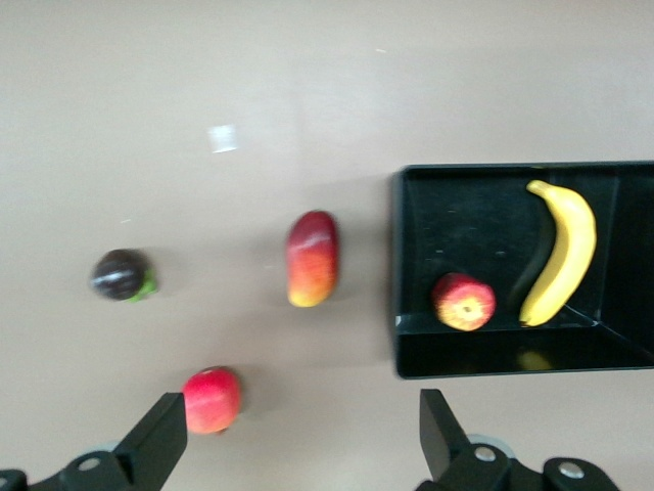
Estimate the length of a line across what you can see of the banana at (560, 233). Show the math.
Actual span ≈ 16.4 cm
Endpoints: (556, 313), (563, 187)
Span in the image = √((563 − 556)² + (313 − 187)²) = 126 px
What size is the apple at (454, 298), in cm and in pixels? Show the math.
Actual span ≈ 7.5 cm
Endpoints: (433, 288), (490, 316)
Span in the image = √((490 − 433)² + (316 − 288)²) = 64 px
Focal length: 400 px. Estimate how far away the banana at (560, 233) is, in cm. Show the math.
Distance from the camera = focal length × actual span ÷ span in the image = 400 × 16.4 ÷ 126 = 52.1 cm
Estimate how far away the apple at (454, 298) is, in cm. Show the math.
Distance from the camera = focal length × actual span ÷ span in the image = 400 × 7.5 ÷ 64 = 46.9 cm
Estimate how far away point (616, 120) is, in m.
0.49
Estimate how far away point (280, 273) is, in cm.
51.7
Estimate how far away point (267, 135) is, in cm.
47.8
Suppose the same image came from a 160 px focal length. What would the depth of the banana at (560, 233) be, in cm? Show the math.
Distance from the camera = focal length × actual span ÷ span in the image = 160 × 16.4 ÷ 126 = 20.8 cm
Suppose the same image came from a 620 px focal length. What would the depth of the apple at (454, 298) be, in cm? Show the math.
Distance from the camera = focal length × actual span ÷ span in the image = 620 × 7.5 ÷ 64 = 72.7 cm
